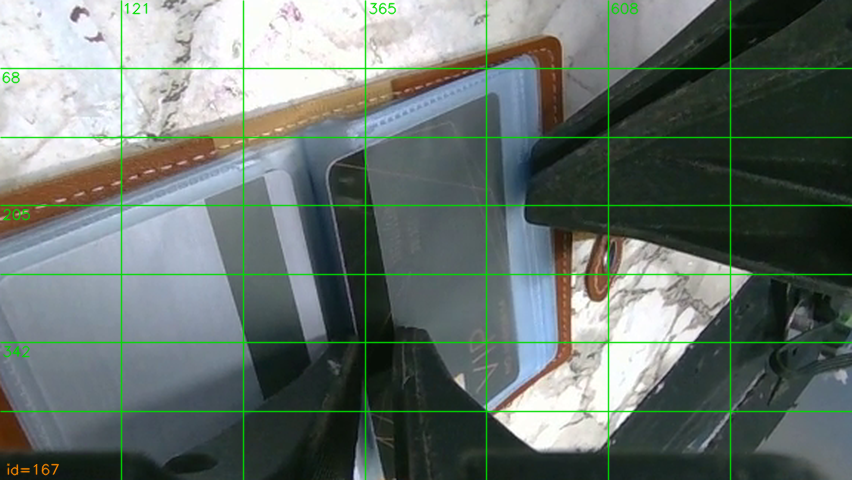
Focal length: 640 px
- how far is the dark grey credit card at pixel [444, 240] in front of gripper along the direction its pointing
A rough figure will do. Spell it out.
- two centimetres
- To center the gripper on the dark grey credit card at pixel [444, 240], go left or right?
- right
